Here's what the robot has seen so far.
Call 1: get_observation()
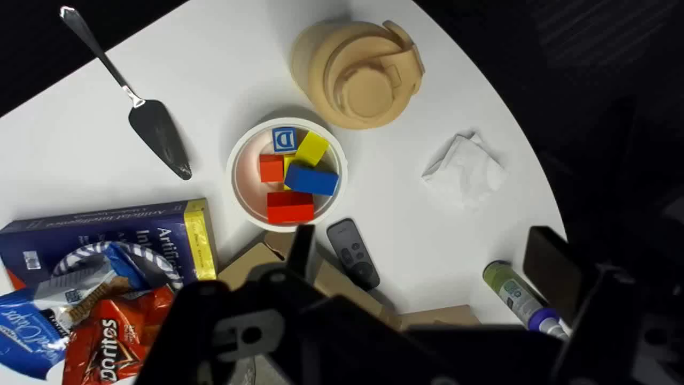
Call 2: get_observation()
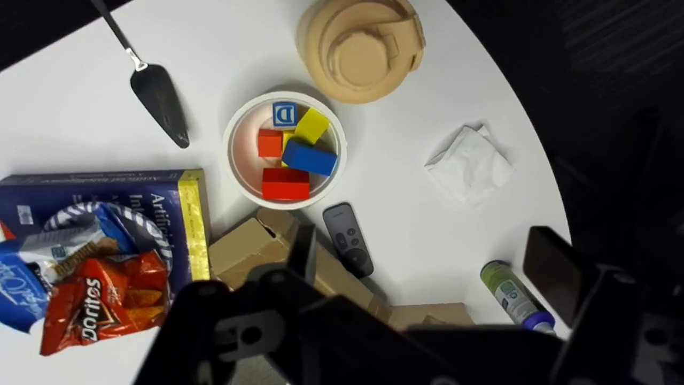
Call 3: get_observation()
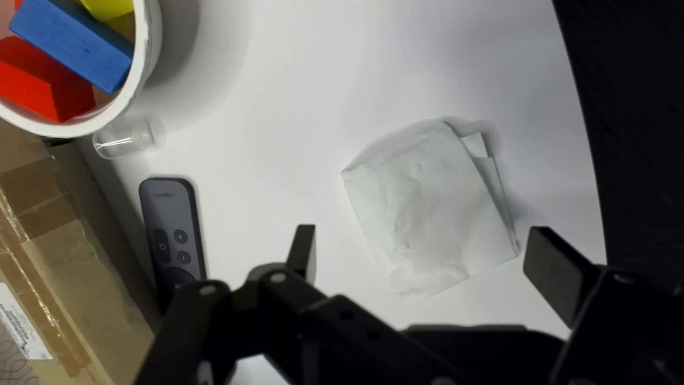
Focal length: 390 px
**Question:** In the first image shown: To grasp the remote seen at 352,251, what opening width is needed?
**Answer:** Roughly 4.8 centimeters

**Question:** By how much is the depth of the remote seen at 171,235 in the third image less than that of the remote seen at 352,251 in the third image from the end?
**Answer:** 29.4 centimeters

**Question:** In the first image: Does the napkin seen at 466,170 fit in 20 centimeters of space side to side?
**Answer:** Yes

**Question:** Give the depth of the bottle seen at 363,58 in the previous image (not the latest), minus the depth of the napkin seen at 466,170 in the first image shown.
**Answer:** -32.7 centimeters

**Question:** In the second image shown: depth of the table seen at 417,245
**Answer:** Roughly 65.8 centimeters

